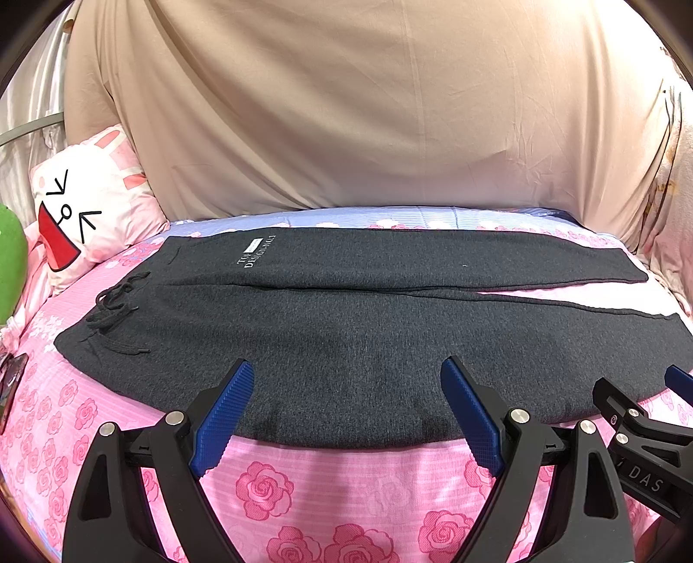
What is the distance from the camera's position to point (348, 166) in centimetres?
44.0

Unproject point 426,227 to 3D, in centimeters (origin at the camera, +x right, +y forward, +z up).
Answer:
(13.6, 44.1, 10.8)

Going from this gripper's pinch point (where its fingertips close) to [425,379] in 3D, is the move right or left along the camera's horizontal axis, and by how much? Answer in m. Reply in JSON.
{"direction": "right", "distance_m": 0.054}

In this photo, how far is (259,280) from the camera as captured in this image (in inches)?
10.74

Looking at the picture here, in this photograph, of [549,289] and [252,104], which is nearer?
[549,289]

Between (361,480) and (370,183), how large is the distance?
1.518ft

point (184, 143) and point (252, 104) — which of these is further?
point (184, 143)

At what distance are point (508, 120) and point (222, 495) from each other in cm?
58.5

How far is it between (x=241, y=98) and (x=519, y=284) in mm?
501

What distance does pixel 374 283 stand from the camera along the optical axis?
261 mm

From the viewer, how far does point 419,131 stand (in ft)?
1.21

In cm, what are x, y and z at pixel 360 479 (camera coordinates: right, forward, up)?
(0.7, 12.4, -10.8)

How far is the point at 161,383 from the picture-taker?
17.0cm

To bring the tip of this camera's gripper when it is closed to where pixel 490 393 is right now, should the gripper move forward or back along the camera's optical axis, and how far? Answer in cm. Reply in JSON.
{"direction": "back", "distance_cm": 4.8}

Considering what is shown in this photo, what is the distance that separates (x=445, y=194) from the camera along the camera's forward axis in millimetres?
471

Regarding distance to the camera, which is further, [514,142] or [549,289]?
[514,142]

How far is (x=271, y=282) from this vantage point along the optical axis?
0.27 m

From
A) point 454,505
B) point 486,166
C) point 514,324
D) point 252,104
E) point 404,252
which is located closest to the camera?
point 454,505

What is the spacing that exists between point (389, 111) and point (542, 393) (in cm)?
41.5

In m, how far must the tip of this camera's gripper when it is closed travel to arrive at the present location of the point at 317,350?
0.08

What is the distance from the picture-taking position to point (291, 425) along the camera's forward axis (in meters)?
0.15

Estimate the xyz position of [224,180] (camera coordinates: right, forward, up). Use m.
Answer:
(-0.263, 0.488, 0.231)

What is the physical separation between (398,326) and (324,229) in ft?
0.66

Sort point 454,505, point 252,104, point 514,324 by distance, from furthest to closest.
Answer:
point 252,104, point 514,324, point 454,505

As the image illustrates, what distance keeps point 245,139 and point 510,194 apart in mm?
538

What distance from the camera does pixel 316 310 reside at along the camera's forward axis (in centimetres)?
24.0

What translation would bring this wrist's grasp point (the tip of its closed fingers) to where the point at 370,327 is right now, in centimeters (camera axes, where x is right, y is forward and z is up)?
(1.9, 9.0, 0.3)
